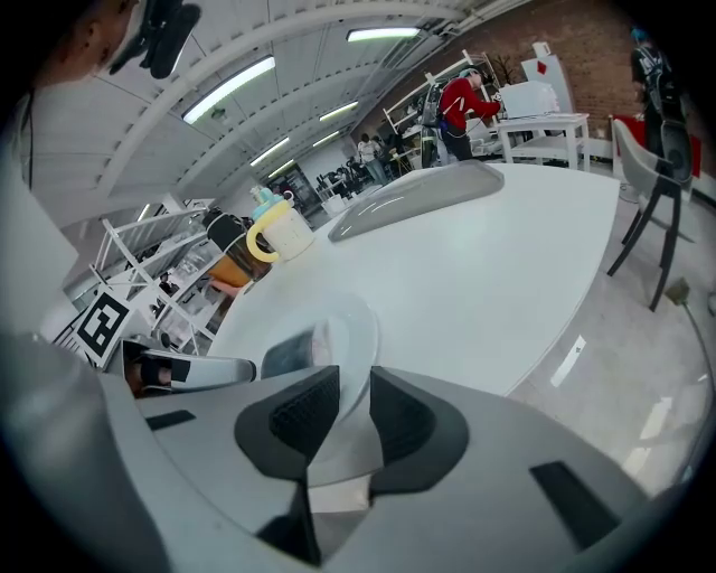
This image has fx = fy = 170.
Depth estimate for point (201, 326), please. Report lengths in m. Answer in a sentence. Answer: The camera depth at point (201, 326) is 1.222 m.
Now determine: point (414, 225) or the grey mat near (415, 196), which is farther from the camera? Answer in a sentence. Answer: Between the grey mat near (415, 196) and point (414, 225), the one that lies farther from the camera is the grey mat near (415, 196).
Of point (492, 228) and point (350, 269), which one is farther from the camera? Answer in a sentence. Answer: Between point (350, 269) and point (492, 228), the object deeper in the scene is point (350, 269).
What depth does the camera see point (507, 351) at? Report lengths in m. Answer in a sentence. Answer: The distance between the camera and point (507, 351) comes out to 0.080 m.
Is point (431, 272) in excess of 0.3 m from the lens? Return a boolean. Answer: false
